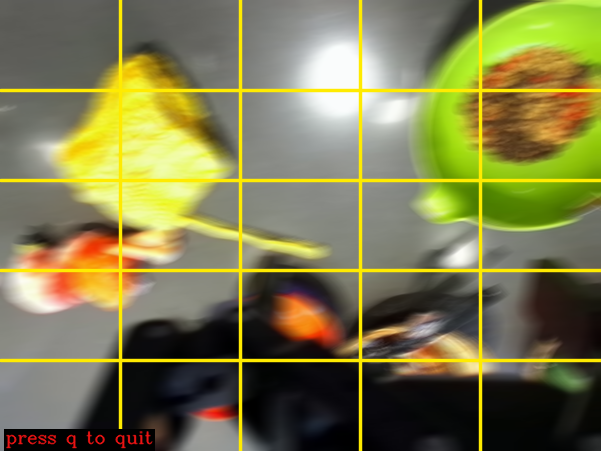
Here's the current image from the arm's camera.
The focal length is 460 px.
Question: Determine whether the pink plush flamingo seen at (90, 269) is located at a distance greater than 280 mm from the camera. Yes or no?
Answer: yes

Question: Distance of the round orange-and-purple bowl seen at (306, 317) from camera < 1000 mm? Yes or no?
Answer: yes

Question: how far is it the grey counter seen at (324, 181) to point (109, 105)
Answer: 233 mm

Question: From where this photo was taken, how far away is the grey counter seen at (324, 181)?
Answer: 512 mm

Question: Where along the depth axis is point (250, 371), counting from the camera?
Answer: 106 mm

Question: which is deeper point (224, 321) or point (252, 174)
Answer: point (252, 174)

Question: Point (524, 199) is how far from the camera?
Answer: 439 mm

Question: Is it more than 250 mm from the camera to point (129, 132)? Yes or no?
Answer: yes

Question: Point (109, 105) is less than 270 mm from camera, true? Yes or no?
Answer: no

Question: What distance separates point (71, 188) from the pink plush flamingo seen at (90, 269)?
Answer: 103 mm

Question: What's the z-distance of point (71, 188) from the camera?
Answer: 576 mm

